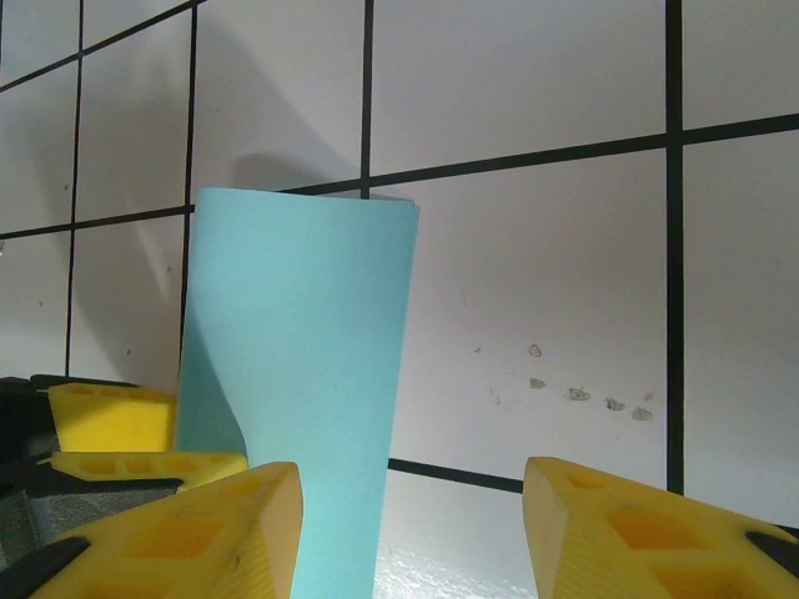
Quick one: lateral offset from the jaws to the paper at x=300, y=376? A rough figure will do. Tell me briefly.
40 mm to the left or so.
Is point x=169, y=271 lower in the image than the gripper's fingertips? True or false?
False.
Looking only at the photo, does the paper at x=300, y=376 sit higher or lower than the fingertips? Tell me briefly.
In the photo, the paper at x=300, y=376 appears higher than the fingertips.
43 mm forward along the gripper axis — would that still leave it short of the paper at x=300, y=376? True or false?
True.
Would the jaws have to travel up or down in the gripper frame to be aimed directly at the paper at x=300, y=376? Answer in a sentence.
Move the gripper down.
